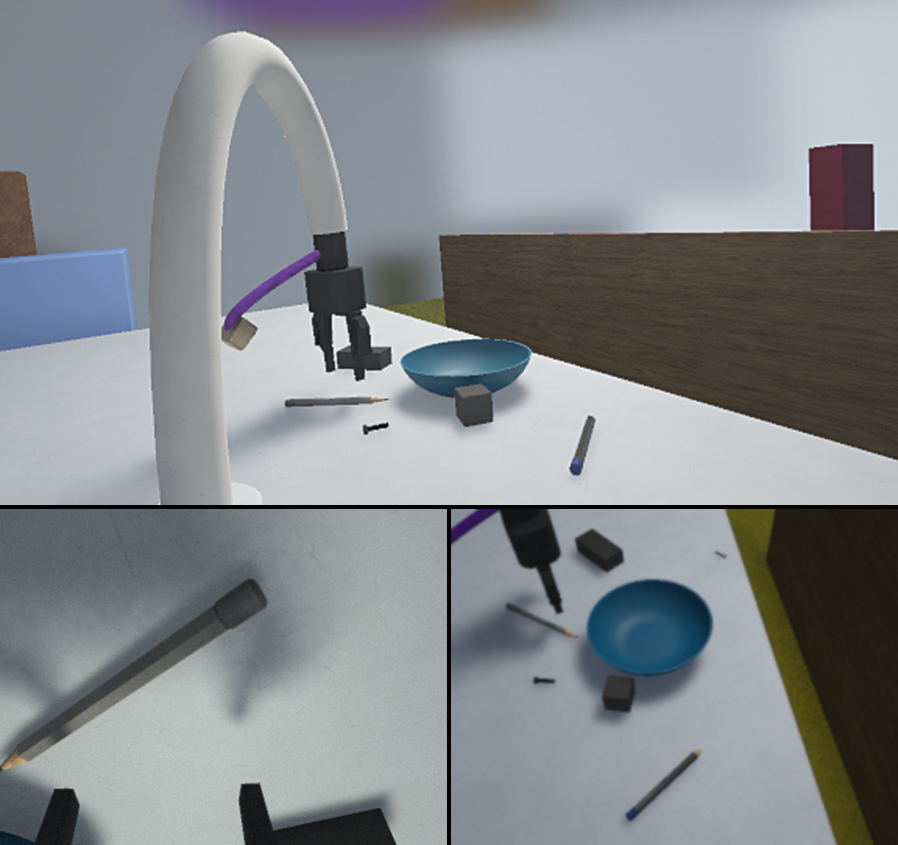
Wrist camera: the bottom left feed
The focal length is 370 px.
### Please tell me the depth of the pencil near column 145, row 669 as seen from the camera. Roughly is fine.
116 millimeters

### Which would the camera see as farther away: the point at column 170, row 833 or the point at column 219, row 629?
The point at column 170, row 833

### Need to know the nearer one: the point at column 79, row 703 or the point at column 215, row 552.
The point at column 215, row 552

